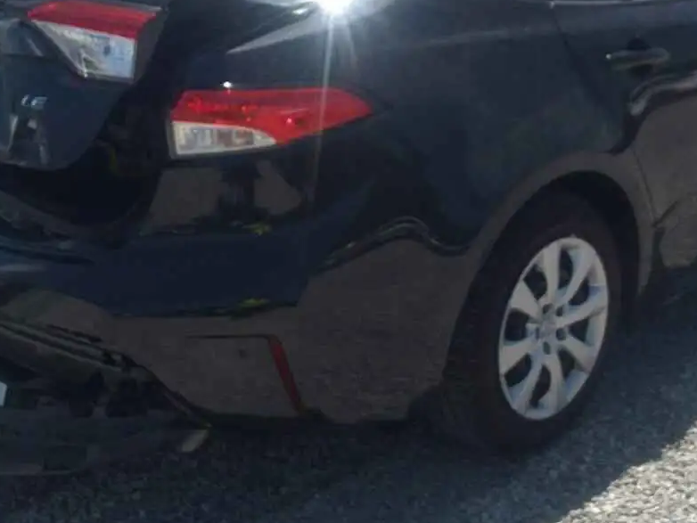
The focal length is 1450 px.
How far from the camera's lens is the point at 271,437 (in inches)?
156

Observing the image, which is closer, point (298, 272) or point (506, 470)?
point (298, 272)

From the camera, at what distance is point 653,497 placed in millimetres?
3683

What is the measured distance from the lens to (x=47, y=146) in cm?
330

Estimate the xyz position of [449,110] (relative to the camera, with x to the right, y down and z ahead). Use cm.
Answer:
(24, -36, 344)

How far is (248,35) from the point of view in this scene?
10.7 ft

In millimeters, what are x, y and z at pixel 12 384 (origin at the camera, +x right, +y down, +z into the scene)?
(-791, 291, 3511)

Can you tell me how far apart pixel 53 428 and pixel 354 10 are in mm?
1182

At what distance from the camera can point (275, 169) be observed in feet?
10.5

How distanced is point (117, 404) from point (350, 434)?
82cm

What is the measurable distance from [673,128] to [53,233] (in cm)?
180

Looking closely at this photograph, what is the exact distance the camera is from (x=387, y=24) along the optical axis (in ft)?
11.1

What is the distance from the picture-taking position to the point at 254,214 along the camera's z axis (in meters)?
3.23

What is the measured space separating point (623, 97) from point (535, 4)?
1.25 feet

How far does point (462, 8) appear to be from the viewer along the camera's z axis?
3.57m

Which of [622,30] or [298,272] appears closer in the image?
[298,272]

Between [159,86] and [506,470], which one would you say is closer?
[159,86]

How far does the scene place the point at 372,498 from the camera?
12.2 ft

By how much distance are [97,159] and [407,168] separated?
0.70 metres

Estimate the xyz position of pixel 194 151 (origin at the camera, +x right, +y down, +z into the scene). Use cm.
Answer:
(-34, -24, 322)

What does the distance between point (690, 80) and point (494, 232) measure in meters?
0.99
